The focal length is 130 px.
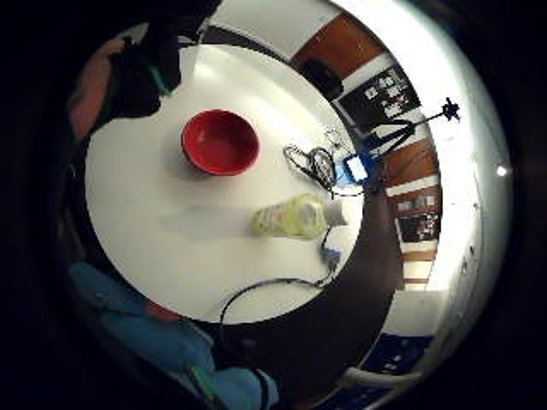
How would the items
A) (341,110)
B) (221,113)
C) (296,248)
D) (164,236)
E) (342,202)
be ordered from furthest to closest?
(341,110), (296,248), (221,113), (164,236), (342,202)

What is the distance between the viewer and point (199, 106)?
0.263m

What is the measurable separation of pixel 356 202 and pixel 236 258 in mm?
572

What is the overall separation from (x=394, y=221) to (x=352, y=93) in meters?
4.081

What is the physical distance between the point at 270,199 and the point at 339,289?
1900 millimetres

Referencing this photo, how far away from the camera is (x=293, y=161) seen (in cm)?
37.7

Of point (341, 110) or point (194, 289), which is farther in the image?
point (341, 110)

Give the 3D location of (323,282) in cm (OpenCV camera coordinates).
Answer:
(15.2, 28.2, 36.1)

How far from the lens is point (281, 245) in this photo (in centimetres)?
31.2

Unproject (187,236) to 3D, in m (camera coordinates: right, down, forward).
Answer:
(-0.170, 0.074, 0.205)

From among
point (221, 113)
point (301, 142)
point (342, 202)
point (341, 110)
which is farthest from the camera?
point (341, 110)

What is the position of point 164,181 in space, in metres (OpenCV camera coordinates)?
(-0.222, -0.031, 0.200)

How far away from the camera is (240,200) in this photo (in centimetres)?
28.1

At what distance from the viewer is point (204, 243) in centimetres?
21.9

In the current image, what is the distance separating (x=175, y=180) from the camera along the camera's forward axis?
0.213 meters

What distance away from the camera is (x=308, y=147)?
0.459 metres

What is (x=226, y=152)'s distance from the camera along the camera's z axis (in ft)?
0.909

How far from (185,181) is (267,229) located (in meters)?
0.190

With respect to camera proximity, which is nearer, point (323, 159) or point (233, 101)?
point (233, 101)

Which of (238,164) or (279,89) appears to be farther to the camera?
(279,89)

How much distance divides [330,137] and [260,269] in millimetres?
634

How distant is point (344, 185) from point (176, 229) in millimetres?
591

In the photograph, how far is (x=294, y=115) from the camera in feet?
1.529
